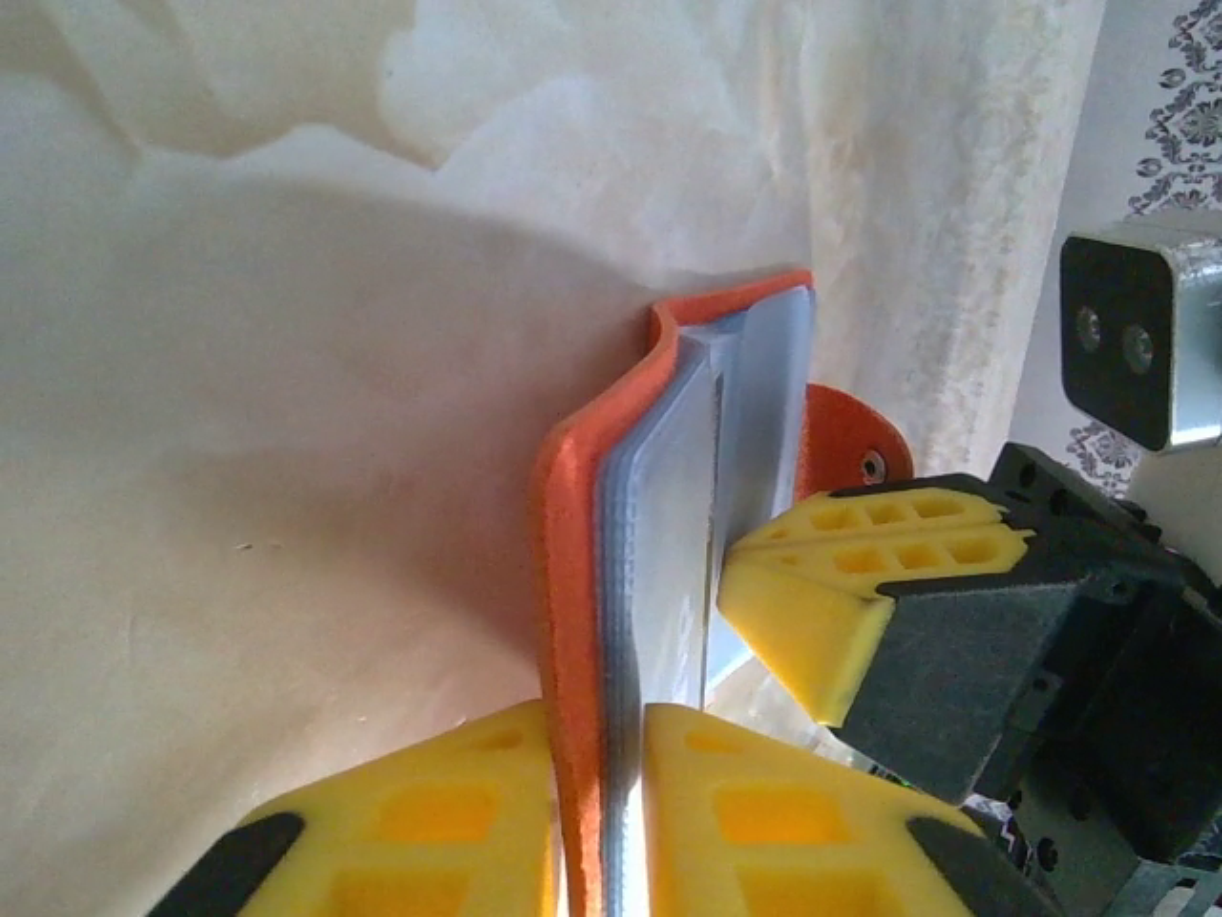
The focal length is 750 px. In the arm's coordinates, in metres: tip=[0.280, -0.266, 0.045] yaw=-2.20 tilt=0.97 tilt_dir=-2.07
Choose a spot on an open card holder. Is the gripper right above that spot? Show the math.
Open card holder: pixel (569, 476)
Spot straight below the gripper: (433, 657)
Offset right in the image ~ -0.008 m (as if seen from straight overhead; perspective puts the point's pixel right of the landing spot)
Offset up in the image ~ 0.039 m
Image right, in the arm's axes = (cos(yaw), sin(yaw)) = (cos(-2.20), sin(-2.20)) = (-0.589, -0.808)
Image up, in the arm's axes = (-sin(yaw), cos(yaw)) = (0.808, -0.589)
Move = offset right * image right + offset up * image up = -0.008 * (-0.589, -0.808) + 0.039 * (0.808, -0.589) = (0.036, -0.017) m
Target = tip + move = (0.280, -0.266) + (0.036, -0.017) = (0.316, -0.283) m
Length of the move = sqrt(0.036**2 + (-0.017)**2) = 0.040 m
Lined up (within 0.02 m)? 0.040 >= 0.02, so no
